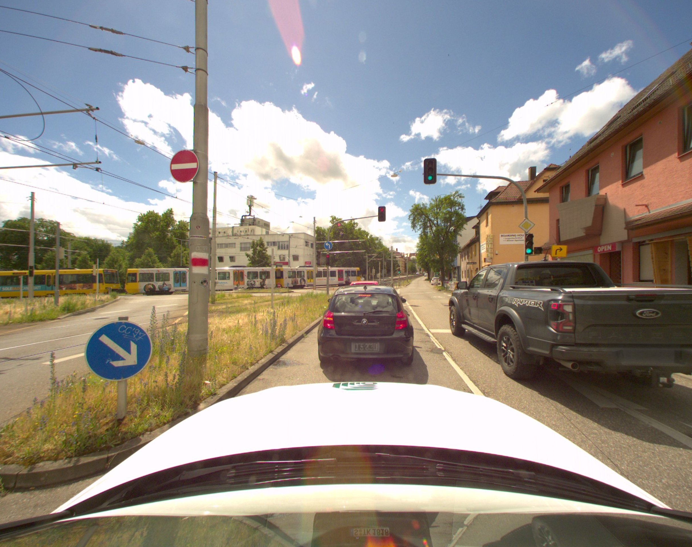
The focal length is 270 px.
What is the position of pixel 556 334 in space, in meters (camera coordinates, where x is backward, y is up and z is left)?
(-3.08, -0.69, -2.39)

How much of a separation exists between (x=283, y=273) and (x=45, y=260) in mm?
62523

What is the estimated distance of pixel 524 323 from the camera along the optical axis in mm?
3802

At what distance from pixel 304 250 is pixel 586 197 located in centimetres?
6140

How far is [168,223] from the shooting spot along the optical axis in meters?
71.7

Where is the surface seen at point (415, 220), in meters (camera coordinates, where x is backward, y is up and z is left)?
(-38.37, 7.26, -9.74)

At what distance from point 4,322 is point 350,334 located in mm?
13680

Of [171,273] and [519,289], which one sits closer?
[519,289]

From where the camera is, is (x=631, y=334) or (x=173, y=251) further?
(x=173, y=251)

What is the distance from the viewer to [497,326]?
16.0 ft

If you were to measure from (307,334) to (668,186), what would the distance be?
447 inches

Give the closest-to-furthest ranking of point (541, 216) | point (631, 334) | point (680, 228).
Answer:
point (631, 334) < point (680, 228) < point (541, 216)

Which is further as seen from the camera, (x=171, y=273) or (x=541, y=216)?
(x=171, y=273)

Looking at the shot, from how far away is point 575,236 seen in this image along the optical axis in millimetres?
11882

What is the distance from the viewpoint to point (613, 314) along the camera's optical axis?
274cm

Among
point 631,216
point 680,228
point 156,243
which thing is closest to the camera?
point 680,228

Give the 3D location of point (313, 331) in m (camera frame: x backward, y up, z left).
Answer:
(-8.13, -1.70, 0.95)

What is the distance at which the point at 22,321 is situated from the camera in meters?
10.6

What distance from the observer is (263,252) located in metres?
72.5

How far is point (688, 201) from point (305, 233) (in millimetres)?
65953

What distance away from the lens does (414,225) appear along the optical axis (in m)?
37.8

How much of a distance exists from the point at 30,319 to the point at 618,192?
22.7 meters

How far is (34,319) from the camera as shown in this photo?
1096 cm
